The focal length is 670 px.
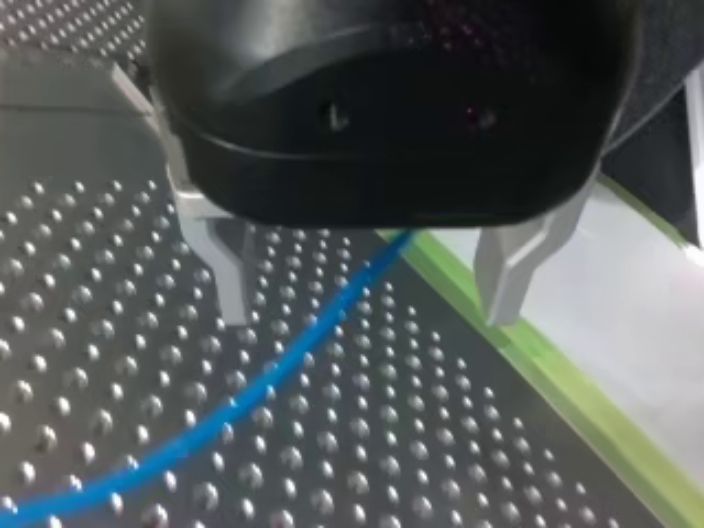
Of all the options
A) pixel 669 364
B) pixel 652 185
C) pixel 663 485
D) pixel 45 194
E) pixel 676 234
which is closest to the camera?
pixel 45 194

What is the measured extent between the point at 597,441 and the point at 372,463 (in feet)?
0.485

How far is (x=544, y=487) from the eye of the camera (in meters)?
0.310

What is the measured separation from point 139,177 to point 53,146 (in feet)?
0.147

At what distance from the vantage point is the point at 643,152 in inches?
31.71

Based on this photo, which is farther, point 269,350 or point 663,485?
point 663,485

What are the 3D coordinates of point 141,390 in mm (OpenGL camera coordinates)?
(-79, -48, -247)

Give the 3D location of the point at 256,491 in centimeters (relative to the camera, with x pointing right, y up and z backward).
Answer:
(-3.4, -8.2, -23.6)

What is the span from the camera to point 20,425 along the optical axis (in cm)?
21.4

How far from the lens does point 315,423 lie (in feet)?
0.900

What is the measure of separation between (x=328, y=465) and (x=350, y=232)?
180mm

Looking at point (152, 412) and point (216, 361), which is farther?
point (216, 361)

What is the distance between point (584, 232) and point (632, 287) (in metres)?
0.072

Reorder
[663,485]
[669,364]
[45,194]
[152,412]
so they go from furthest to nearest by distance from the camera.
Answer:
[669,364] > [663,485] > [45,194] > [152,412]

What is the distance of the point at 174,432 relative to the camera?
0.239 meters

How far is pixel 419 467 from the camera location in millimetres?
282

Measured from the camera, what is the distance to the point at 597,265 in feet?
1.804

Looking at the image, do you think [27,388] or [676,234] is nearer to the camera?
[27,388]

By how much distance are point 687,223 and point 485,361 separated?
488 mm

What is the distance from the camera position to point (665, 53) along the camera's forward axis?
0.632 m

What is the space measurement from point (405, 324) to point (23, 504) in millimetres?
212

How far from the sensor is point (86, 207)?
0.314 meters

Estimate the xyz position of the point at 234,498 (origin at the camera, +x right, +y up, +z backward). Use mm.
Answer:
(-41, -82, -229)
